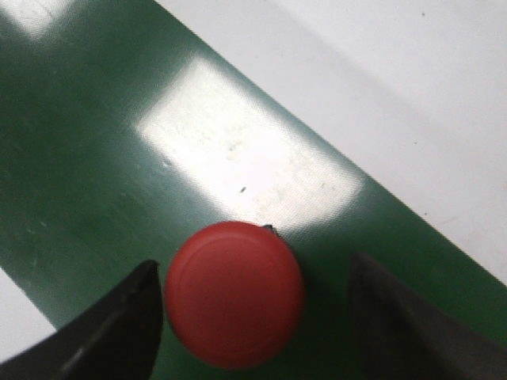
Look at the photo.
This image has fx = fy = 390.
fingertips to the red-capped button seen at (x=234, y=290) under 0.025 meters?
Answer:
Yes
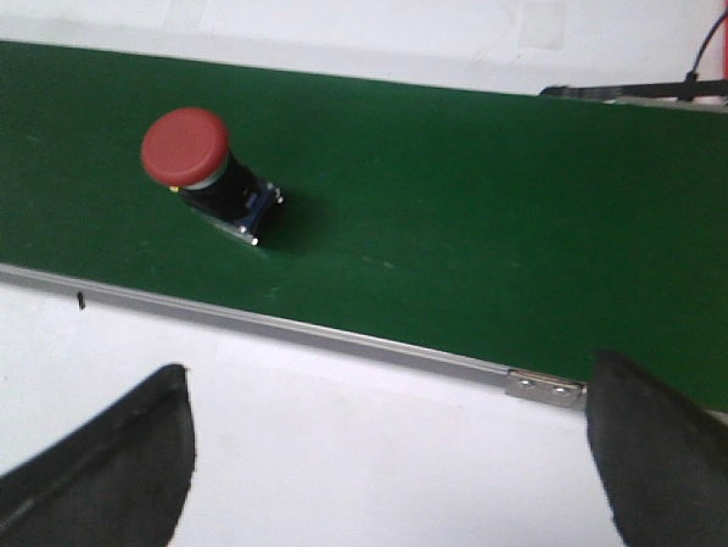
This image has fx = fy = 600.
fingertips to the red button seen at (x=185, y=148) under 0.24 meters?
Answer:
Yes
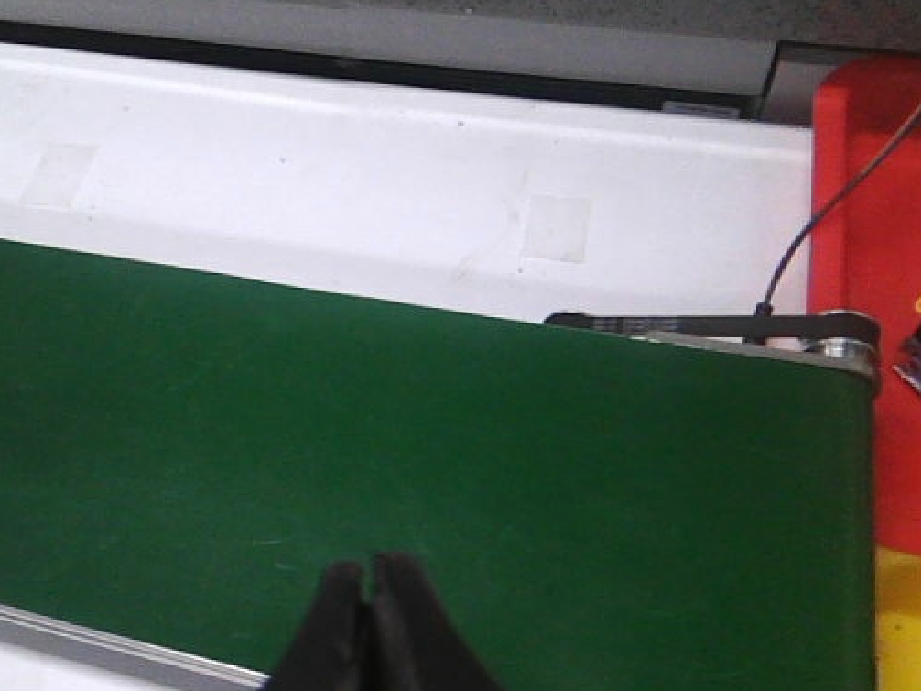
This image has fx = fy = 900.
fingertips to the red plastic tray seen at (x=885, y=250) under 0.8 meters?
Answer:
Yes
